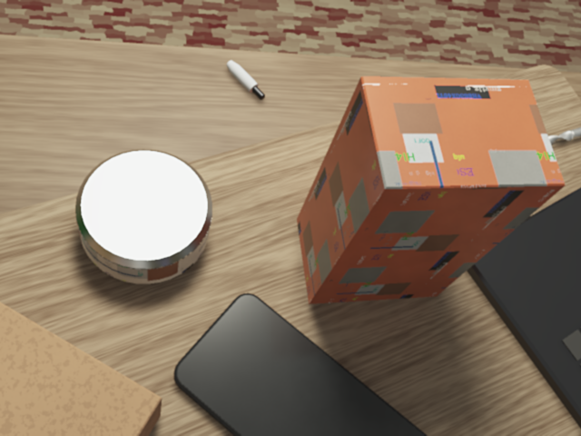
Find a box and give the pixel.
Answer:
(422, 185)

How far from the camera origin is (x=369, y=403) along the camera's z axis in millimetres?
402

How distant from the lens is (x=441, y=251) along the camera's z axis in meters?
0.37

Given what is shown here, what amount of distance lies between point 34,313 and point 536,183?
29.7cm

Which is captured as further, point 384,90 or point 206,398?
point 206,398

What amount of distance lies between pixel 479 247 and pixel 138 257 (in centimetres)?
20.2

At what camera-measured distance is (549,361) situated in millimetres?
434

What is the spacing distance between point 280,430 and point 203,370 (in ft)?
0.19

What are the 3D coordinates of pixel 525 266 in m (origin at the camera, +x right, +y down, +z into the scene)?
(0.169, 0.035, 0.464)

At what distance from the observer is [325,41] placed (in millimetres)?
1461

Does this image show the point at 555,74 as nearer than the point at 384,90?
No

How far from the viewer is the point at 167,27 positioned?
1.39m

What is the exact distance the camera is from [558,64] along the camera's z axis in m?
1.57

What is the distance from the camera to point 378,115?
0.31 meters

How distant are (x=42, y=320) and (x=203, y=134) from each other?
0.17 meters

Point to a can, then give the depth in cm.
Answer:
(143, 216), 39.9 cm

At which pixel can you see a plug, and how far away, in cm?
(245, 79), 49.9 cm

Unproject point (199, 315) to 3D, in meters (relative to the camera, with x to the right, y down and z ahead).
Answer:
(-0.059, 0.063, 0.414)

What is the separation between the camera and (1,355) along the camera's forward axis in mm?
328
